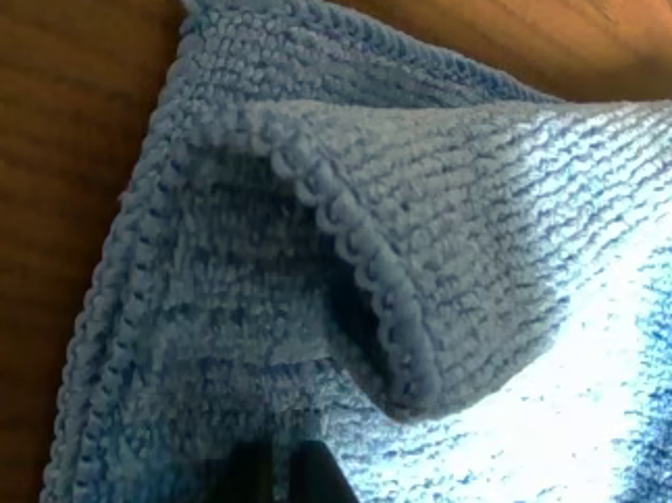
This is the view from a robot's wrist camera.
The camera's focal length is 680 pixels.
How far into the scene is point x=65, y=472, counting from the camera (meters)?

The camera is 0.076 meters from point x=65, y=472.

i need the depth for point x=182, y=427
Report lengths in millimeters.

That's 82 millimeters.

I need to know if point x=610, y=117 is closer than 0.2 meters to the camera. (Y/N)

Y

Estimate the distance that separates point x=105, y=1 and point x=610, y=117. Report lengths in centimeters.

Straight line: 7.5 centimeters.

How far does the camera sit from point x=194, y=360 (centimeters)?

Close to 8.2 centimeters.

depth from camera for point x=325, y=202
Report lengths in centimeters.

It's roughly 6.9 centimeters from the lens.

